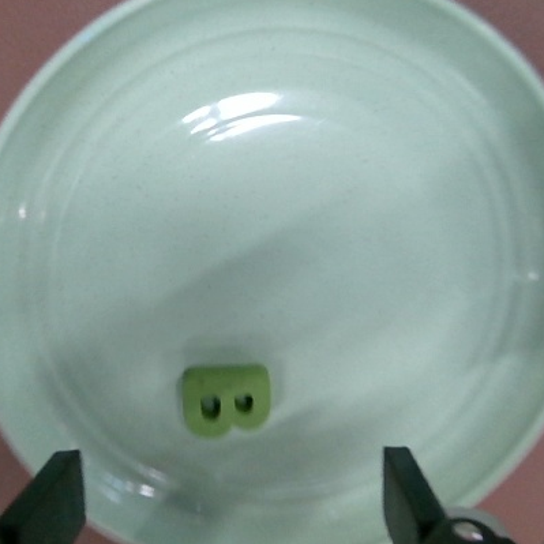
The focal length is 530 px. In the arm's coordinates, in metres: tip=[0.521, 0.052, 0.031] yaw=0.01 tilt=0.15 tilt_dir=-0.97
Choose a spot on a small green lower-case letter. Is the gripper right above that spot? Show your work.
Small green lower-case letter: pixel (224, 397)
Where the gripper would land: (230, 421)
Error right in the image ≈ -0.002 m
Error up in the image ≈ 0.010 m
Image right, in the arm's axes = (cos(yaw), sin(yaw)) = (cos(0.01), sin(0.01)) = (1.000, 0.010)
Image up, in the arm's axes = (-sin(yaw), cos(yaw)) = (-0.010, 1.000)
Move = error right * image right + error up * image up = -0.002 * (1.000, 0.010) + 0.010 * (-0.010, 1.000) = (-0.002, 0.010) m
Target = tip + move = (0.521, 0.052) + (-0.002, 0.010) = (0.519, 0.062) m
Distance to move = sqrt((-0.002)^2 + 0.010^2) = 0.010 m
Lined up (within 0.02 m)? 0.010 < 0.02, so yes
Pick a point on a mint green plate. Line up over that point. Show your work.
Mint green plate: pixel (289, 165)
Where the gripper would land: (230, 421)
Error right in the image ≈ 0.022 m
Error up in the image ≈ 0.088 m
Image right, in the arm's axes = (cos(yaw), sin(yaw)) = (cos(0.01), sin(0.01)) = (1.000, 0.010)
Image up, in the arm's axes = (-sin(yaw), cos(yaw)) = (-0.010, 1.000)
Move = error right * image right + error up * image up = 0.022 * (1.000, 0.010) + 0.088 * (-0.010, 1.000) = (0.021, 0.088) m
Target = tip + move = (0.521, 0.052) + (0.021, 0.088) = (0.542, 0.140) m
Distance to move = sqrt(0.021^2 + 0.088^2) = 0.090 m
Lined up to begin with (within 0.02 m)? 0.090 >= 0.02, so no
